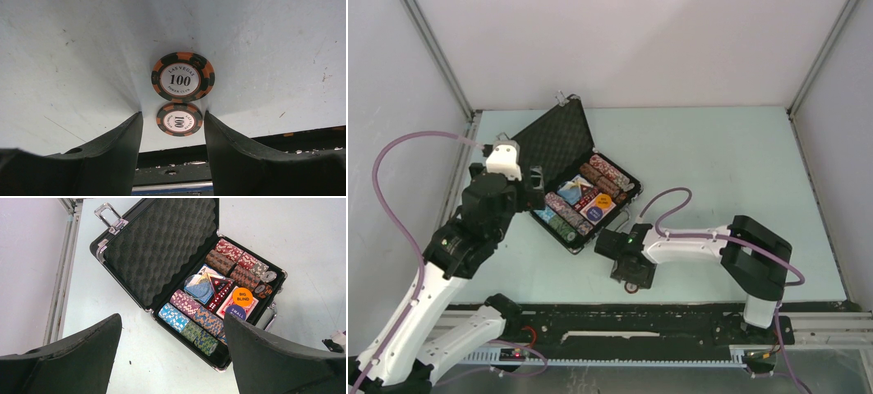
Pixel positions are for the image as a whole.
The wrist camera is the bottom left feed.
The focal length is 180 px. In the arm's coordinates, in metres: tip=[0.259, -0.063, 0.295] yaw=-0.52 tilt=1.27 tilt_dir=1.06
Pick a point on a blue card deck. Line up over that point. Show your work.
Blue card deck: pixel (200, 289)
Spot straight below the gripper: (177, 349)
Gap right in the picture ≈ 0.056 m
Gap up in the picture ≈ 0.137 m
Picture right, in the arm's axes = (cos(yaw), sin(yaw)) = (cos(-0.52), sin(-0.52)) = (0.868, -0.497)
Picture up, in the arm's axes = (-sin(yaw), cos(yaw)) = (0.497, 0.868)
Move = gap right × picture right + gap up × picture up = 0.056 × (0.868, -0.497) + 0.137 × (0.497, 0.868) = (0.117, 0.091) m
New position = tip + move = (0.259, -0.063) + (0.117, 0.091) = (0.376, 0.028) m
Distance to move = √(0.117² + 0.091²) = 0.148 m
Already lined up (within 0.02 m)? 0.148 ≥ 0.02, so no
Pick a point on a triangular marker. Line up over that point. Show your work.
Triangular marker: pixel (217, 283)
Spot straight below the gripper: (177, 349)
Gap right in the picture ≈ 0.102 m
Gap up in the picture ≈ 0.153 m
Picture right, in the arm's axes = (cos(yaw), sin(yaw)) = (cos(-0.52), sin(-0.52)) = (0.868, -0.497)
Picture up, in the arm's axes = (-sin(yaw), cos(yaw)) = (0.497, 0.868)
Move = gap right × picture right + gap up × picture up = 0.102 × (0.868, -0.497) + 0.153 × (0.497, 0.868) = (0.165, 0.082) m
New position = tip + move = (0.259, -0.063) + (0.165, 0.082) = (0.424, 0.019) m
Distance to move = √(0.165² + 0.082²) = 0.184 m
Already lined up (within 0.02 m)? 0.184 ≥ 0.02, so no
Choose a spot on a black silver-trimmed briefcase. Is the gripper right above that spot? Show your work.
Black silver-trimmed briefcase: pixel (163, 243)
Spot straight below the gripper: (177, 349)
Gap right in the picture ≈ -0.024 m
Gap up in the picture ≈ 0.187 m
Picture right, in the arm's axes = (cos(yaw), sin(yaw)) = (cos(-0.52), sin(-0.52)) = (0.868, -0.497)
Picture up, in the arm's axes = (-sin(yaw), cos(yaw)) = (0.497, 0.868)
Move = gap right × picture right + gap up × picture up = -0.024 × (0.868, -0.497) + 0.187 × (0.497, 0.868) = (0.072, 0.174) m
New position = tip + move = (0.259, -0.063) + (0.072, 0.174) = (0.331, 0.111) m
Distance to move = √(0.072² + 0.174²) = 0.188 m
Lined up (within 0.02 m)? 0.188 ≥ 0.02, so no
